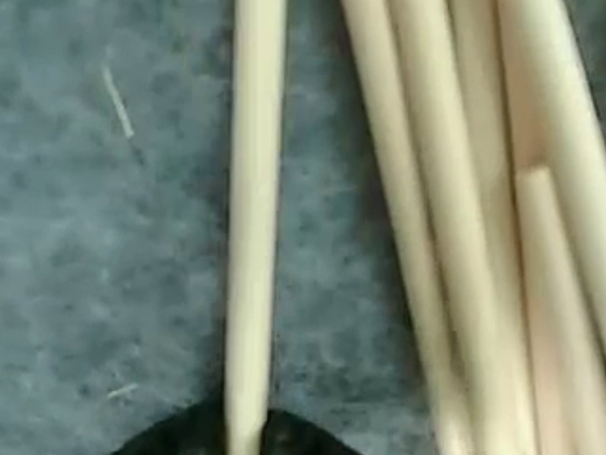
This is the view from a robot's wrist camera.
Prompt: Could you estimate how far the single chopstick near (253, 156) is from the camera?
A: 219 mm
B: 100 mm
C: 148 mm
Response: B

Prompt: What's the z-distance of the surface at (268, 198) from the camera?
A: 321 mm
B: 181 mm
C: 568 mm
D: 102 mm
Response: D

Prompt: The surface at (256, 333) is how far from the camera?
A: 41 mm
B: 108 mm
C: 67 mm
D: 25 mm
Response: B

